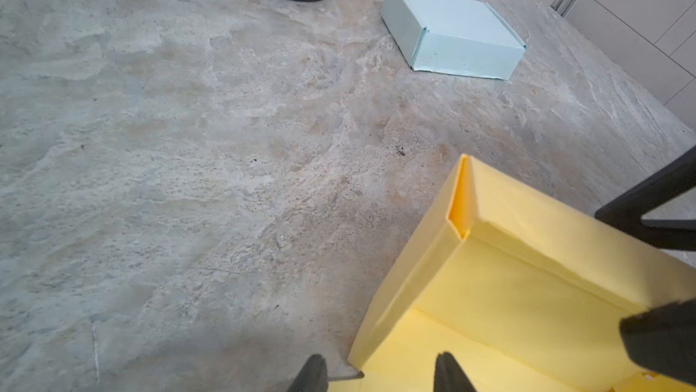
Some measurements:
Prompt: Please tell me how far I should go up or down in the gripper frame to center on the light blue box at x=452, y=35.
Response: 7.8 cm up

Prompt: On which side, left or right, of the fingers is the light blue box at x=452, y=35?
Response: right

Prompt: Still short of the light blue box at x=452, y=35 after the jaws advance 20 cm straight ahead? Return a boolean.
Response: true

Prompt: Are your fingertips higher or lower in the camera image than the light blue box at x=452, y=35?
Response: lower

